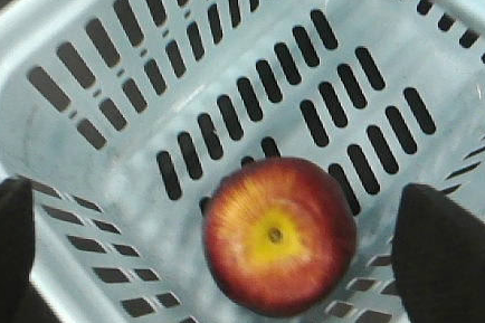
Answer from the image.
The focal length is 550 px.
- What are the camera-frame x, y, z coordinates of the apple, in mm? The axes are x right, y up, z backward.
= (27, -70, -277)
